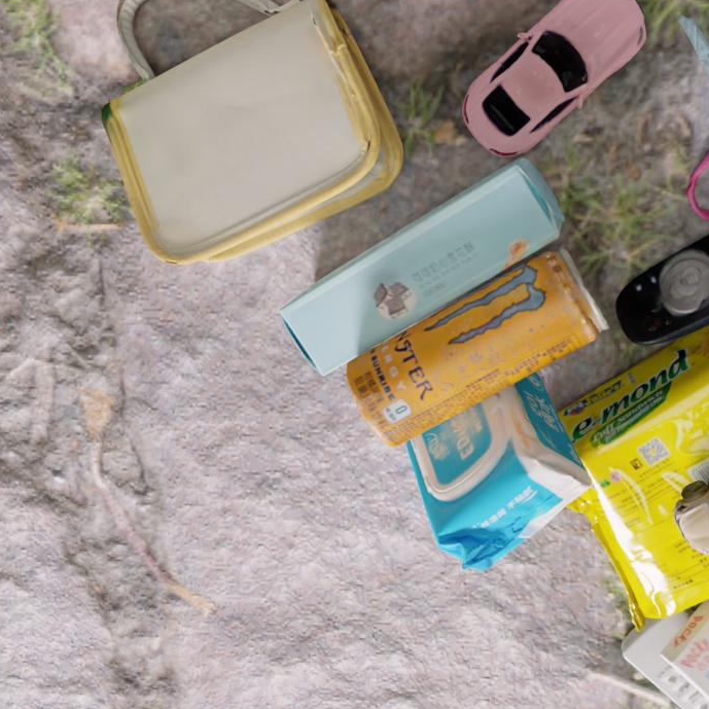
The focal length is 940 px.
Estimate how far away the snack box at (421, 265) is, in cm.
58.0
